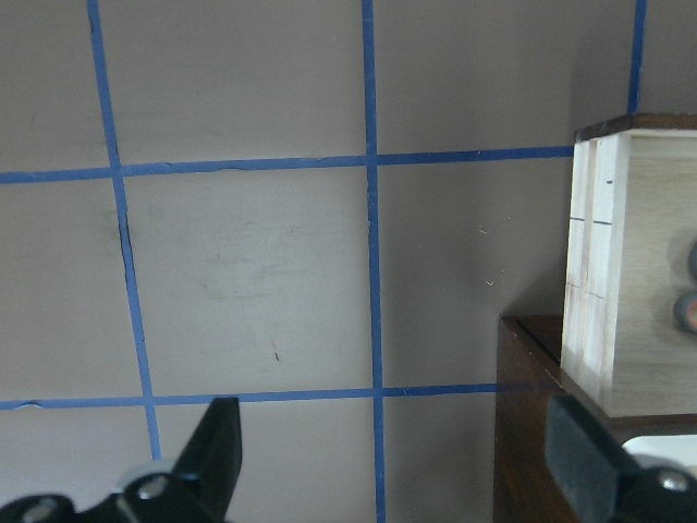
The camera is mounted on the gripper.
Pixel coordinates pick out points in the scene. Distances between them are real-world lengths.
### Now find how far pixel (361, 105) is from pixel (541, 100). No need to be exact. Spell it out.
Sixteen centimetres.

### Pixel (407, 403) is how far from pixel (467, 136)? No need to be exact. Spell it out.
Twenty-six centimetres.

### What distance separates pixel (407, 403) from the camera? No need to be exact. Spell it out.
Fifty centimetres.

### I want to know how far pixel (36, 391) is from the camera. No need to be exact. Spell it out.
Fifty centimetres.

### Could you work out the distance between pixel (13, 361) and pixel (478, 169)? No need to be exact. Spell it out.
Forty-eight centimetres.

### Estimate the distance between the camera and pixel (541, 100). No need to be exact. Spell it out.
Forty-four centimetres.

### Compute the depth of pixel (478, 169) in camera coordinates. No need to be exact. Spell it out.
Forty-five centimetres.

